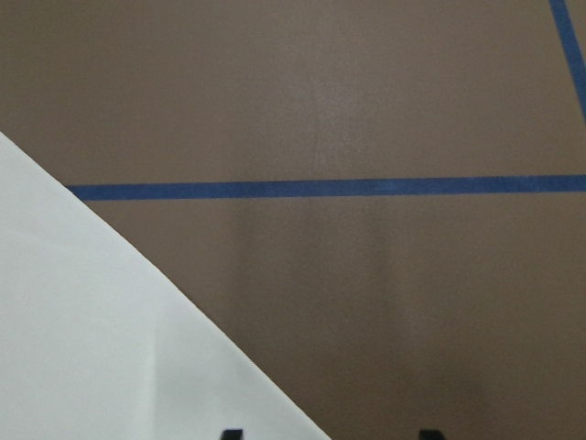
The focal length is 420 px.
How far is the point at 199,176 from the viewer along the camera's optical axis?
0.791 ft

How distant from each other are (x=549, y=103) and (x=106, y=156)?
0.261 meters

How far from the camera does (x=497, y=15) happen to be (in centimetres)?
27.3

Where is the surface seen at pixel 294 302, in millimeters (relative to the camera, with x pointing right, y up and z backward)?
(0, -42, -210)

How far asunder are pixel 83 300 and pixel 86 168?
3.12 inches

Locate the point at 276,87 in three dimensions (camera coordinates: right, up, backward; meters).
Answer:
(-0.011, 0.081, -0.262)

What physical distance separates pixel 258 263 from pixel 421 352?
9.0 centimetres

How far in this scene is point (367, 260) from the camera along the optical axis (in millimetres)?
216

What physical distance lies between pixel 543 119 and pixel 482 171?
52 mm

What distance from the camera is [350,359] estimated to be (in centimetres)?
19.8

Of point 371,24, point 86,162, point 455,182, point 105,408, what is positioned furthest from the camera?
point 371,24

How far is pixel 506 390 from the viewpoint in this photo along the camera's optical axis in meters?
0.189

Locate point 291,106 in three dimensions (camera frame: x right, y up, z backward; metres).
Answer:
(-0.001, 0.068, -0.256)

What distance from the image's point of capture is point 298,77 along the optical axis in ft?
0.866

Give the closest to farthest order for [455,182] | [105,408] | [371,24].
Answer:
[105,408] < [455,182] < [371,24]

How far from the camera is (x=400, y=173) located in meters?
0.233

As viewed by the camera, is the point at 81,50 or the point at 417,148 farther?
the point at 81,50

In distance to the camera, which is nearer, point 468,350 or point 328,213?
point 468,350

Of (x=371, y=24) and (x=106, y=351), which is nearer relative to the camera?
(x=106, y=351)

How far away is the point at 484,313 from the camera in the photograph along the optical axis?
202 mm

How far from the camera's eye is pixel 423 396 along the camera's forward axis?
0.190 metres

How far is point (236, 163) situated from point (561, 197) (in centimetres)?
17.6

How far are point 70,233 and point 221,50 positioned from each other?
14.6 cm
